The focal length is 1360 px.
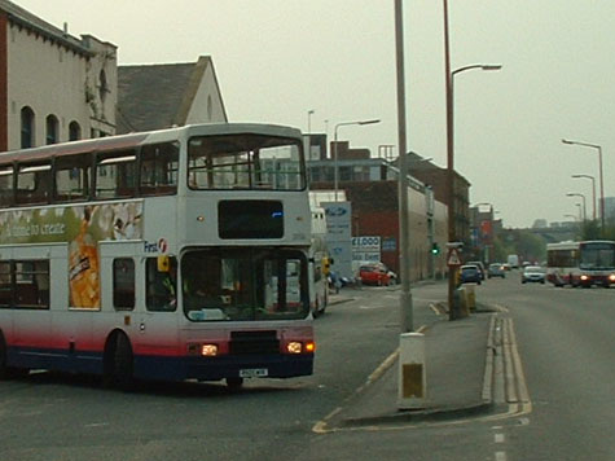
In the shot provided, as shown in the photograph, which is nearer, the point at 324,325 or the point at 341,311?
the point at 324,325

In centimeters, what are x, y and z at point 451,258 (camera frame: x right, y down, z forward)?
(444, 86, 4196)

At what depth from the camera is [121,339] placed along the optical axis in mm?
22143

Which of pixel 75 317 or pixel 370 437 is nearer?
pixel 370 437

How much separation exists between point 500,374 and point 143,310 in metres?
6.00

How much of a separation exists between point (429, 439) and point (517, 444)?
4.09 feet

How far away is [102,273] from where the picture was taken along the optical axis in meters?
22.7

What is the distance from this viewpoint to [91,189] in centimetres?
2319

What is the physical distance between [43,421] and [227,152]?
5363mm

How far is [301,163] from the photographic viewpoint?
70.9 ft

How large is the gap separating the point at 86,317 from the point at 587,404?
920 centimetres

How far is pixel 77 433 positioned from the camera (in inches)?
653

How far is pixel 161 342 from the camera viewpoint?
69.1 feet

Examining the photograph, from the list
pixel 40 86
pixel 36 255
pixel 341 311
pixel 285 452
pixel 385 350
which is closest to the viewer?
pixel 285 452

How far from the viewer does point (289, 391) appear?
21.9m

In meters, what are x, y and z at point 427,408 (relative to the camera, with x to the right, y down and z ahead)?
(1.53, 2.26, 17.26)

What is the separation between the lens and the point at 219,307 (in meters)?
21.0

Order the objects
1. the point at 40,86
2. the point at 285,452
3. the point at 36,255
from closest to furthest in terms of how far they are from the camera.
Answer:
the point at 285,452, the point at 36,255, the point at 40,86

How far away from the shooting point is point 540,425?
50.7ft

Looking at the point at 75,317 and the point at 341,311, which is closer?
the point at 75,317

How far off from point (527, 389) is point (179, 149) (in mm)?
6423

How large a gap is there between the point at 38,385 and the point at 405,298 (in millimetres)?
6985

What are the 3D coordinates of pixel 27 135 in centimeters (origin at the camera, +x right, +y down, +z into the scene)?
(-802, -273, 3893)
